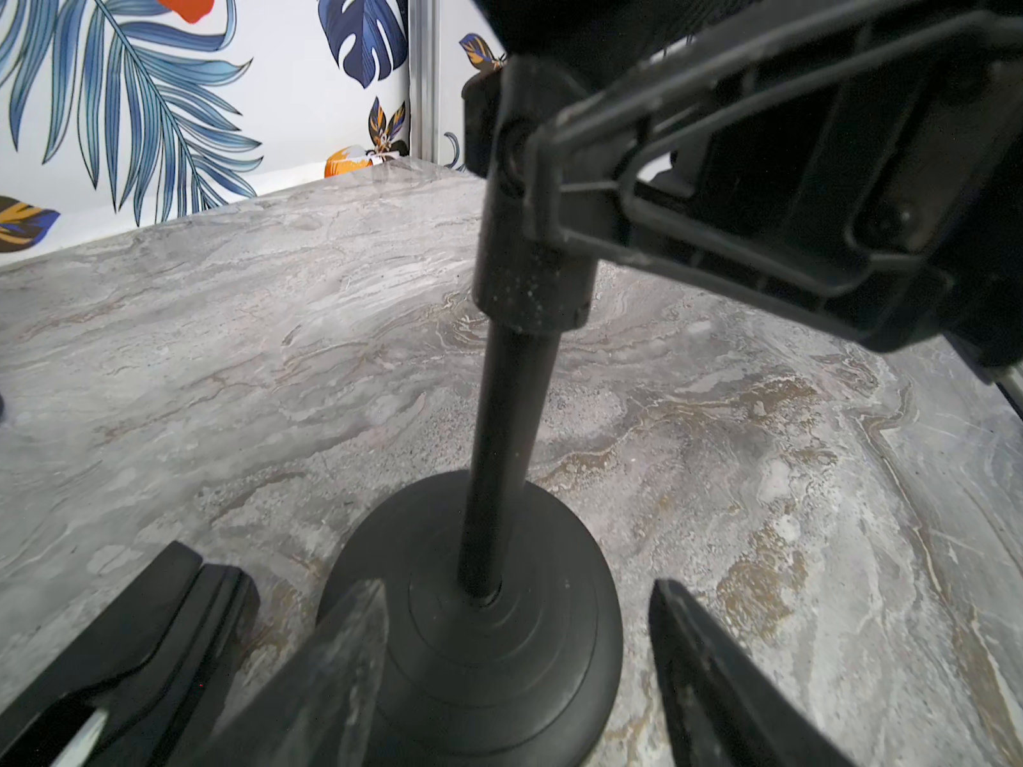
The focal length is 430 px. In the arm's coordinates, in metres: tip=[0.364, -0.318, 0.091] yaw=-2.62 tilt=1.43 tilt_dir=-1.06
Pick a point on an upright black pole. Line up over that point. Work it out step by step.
Upright black pole: at (510, 424)
Spot straight below the gripper: (495, 724)
Offset right in the picture ~ -0.005 m (measured in the arm's xy plane; from this camera angle, the point appears right of the landing spot)
Offset up in the picture ~ 0.025 m
Picture right, in the arm's axes = (cos(yaw), sin(yaw)) = (cos(-2.62), sin(-2.62)) = (-0.867, -0.498)
Picture up, in the arm's axes = (-sin(yaw), cos(yaw)) = (0.498, -0.867)
Move = offset right * picture right + offset up * picture up = -0.005 * (-0.867, -0.498) + 0.025 * (0.498, -0.867) = (0.017, -0.019) m
New position = tip + move = (0.364, -0.318) + (0.017, -0.019) = (0.381, -0.337) m
Distance to move = sqrt(0.017**2 + (-0.019)**2) = 0.025 m
Lined up to begin with (within 0.02 m)? 0.025 >= 0.02, so no
